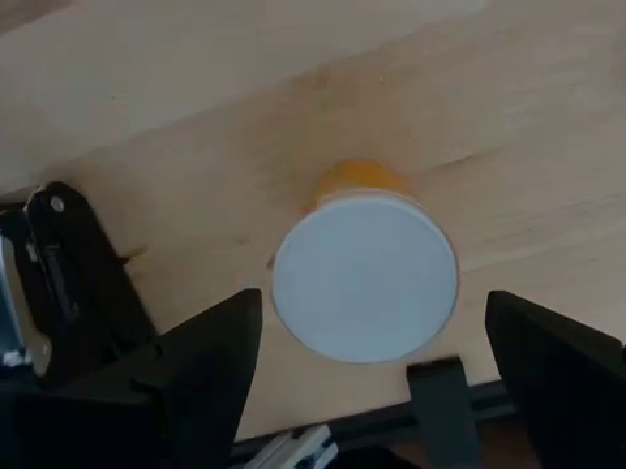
[request] what is distance of the black frame rail at (x=488, y=400) to the camera
Give it in inches. Roughly is fine. Don't use digits.
[reply] seven inches
[request] If I'm looking through this camera, how far away is the white cap at (x=364, y=289)? Give it in inches. Roughly is fine. Don't use digits.
[reply] four inches
[request] How far does the black frame rail at (x=488, y=400) sit from the white cap at (x=364, y=289)? Give it in inches. Roughly is fine. Don't use digits.
[reply] five inches
[request] Find the depth of the spot at pixel (x=408, y=106). Give it in inches. Roughly is fine. Don't use digits.
[reply] six inches
[request] how far away is the spot at pixel (x=94, y=231) from the camera in this shot
Give it in inches. Roughly is fine. Don't use digits.
[reply] seven inches
[request] what depth is the spot at pixel (x=101, y=159) at
Give it in inches. Roughly is fine. Don't use digits.
[reply] six inches
[request] For this image, determine the depth of the spot at pixel (x=31, y=259). Give it in inches. Roughly is fine. Don't use digits.
[reply] six inches
